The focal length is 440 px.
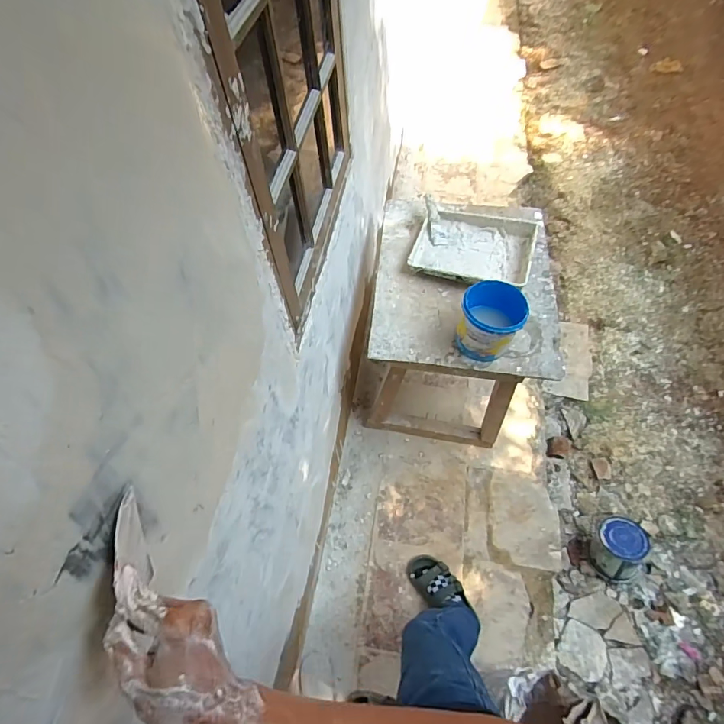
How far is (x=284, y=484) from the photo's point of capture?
93.3 cm

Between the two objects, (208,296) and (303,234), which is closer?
(208,296)

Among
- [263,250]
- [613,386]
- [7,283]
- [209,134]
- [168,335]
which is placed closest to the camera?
[7,283]

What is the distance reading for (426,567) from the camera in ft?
4.53

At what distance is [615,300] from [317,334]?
1.79 metres

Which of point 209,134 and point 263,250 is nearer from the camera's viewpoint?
point 209,134

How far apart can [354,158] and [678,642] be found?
1.87m

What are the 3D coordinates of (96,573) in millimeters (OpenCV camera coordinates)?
(-227, 181, 374)

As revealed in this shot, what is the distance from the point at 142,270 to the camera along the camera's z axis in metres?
0.39

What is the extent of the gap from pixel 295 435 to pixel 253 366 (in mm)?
319

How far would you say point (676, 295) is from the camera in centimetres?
220.4

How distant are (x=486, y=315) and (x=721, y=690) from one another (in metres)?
1.44

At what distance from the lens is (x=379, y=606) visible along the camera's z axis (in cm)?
135.6

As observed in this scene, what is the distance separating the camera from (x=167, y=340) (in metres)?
0.44

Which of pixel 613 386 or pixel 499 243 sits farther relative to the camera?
pixel 613 386

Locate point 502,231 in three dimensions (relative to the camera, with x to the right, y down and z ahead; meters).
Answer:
(0.462, -0.429, 1.430)

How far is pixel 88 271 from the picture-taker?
32.6cm

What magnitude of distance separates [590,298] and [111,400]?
2.29 meters

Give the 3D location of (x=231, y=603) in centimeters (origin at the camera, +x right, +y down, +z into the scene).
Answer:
(-20.8, 38.4, 69.3)

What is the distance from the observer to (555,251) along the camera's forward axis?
237.1cm

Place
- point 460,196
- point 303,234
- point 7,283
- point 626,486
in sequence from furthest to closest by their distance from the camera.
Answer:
point 460,196 → point 626,486 → point 303,234 → point 7,283

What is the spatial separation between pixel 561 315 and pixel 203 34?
2048mm

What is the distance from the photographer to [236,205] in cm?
56.8
